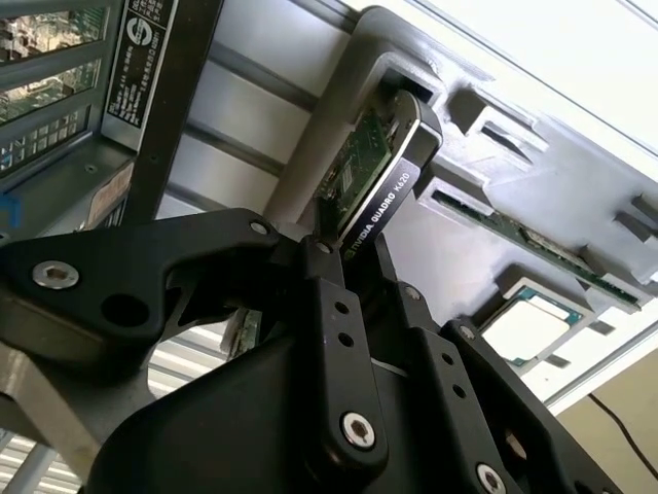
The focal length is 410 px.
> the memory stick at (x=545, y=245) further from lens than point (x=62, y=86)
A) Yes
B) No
A
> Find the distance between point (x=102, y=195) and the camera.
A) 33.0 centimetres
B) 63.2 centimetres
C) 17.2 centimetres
C
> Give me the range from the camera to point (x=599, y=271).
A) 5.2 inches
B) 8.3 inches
B
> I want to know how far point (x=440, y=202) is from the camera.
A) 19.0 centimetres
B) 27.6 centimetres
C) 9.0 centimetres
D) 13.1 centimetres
A
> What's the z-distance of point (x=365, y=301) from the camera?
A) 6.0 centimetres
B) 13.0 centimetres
B
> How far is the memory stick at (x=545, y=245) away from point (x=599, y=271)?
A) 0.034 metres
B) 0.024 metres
A
